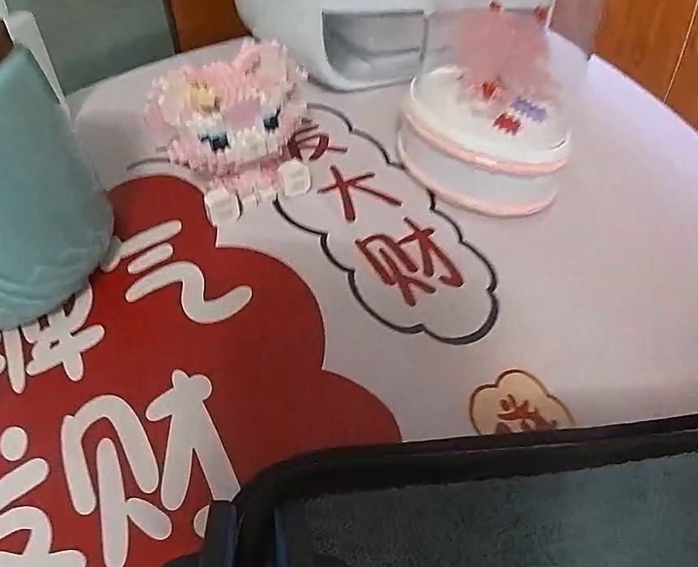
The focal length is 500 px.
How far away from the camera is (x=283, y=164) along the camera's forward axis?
0.269 metres

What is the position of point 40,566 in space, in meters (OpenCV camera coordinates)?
(-0.118, 0.107, 0.143)

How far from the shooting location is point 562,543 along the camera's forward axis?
161 mm

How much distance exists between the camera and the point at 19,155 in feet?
0.554

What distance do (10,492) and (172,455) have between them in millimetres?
76

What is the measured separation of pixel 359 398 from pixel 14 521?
0.156 metres

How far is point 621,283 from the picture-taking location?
0.259 m

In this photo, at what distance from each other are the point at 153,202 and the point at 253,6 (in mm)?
195

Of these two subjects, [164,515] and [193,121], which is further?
[193,121]

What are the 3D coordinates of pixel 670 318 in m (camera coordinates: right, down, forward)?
(0.189, 0.008, 0.248)

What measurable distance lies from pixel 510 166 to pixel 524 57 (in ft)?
0.213

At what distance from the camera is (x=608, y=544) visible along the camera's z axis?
0.161 meters

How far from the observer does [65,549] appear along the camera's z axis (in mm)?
150

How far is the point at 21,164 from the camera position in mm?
171

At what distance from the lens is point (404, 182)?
0.966 ft

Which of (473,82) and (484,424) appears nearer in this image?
(484,424)

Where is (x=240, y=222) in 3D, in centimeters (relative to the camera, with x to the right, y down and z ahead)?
(-5.7, -3.4, 26.5)

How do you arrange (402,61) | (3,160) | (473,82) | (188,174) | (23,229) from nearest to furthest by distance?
(3,160) < (23,229) < (473,82) < (188,174) < (402,61)

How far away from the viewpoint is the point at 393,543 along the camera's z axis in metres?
0.152

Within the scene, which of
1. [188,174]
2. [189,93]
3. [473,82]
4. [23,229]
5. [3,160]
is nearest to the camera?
[3,160]

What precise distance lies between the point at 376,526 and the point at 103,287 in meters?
0.177

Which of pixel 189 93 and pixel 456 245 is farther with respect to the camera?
pixel 456 245

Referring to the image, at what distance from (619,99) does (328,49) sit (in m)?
0.296
